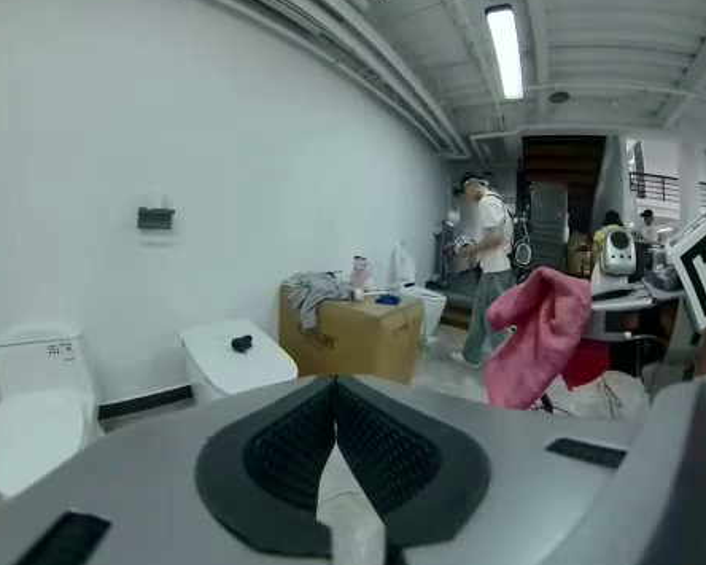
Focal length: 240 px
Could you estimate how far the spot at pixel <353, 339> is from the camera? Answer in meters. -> 1.23
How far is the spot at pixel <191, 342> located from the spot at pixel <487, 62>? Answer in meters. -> 3.06
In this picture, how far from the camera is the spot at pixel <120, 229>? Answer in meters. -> 0.79
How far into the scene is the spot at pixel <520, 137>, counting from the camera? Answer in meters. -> 2.82
